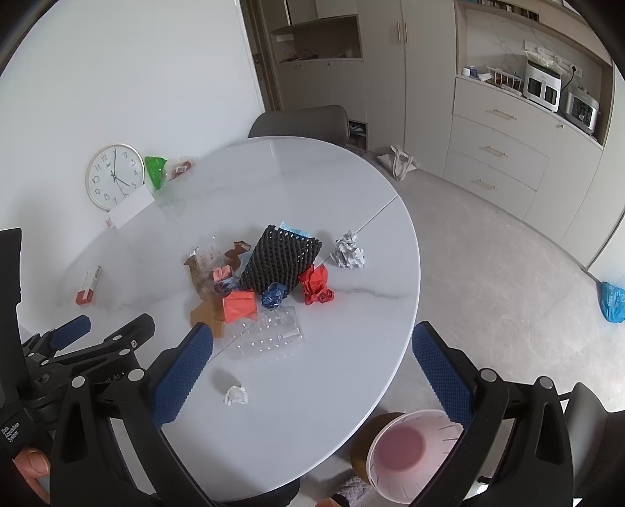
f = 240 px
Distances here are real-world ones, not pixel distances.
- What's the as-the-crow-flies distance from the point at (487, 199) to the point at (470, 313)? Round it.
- approx 1.1 m
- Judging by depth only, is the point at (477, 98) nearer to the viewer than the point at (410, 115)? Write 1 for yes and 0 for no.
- 1
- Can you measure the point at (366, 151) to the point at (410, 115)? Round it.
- 0.7 m or so.
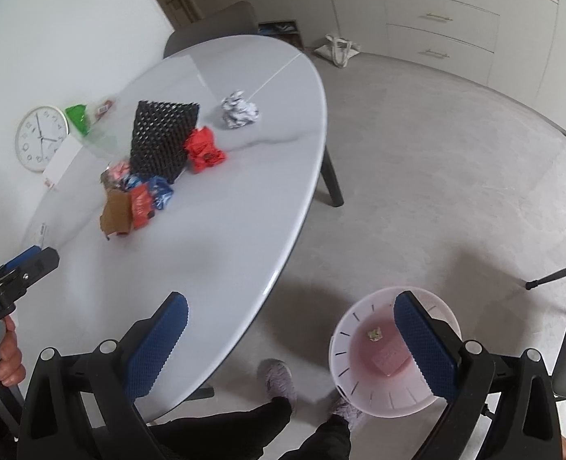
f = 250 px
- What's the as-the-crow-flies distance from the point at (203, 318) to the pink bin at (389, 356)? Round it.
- approx 0.5 m
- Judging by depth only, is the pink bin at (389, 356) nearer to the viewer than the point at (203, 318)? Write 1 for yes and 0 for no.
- 0
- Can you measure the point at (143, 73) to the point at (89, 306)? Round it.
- 1.0 m or so.
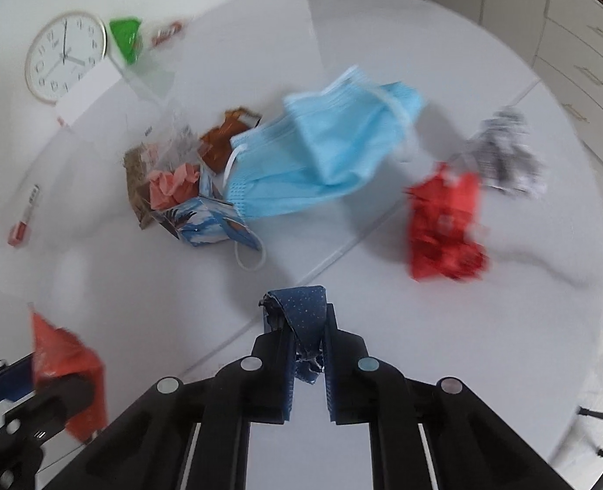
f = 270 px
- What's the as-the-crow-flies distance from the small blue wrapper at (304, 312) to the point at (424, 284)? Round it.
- approx 0.1 m
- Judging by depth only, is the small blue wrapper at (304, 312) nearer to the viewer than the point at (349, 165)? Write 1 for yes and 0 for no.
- 1
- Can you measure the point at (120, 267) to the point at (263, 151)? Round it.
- 0.2 m or so.
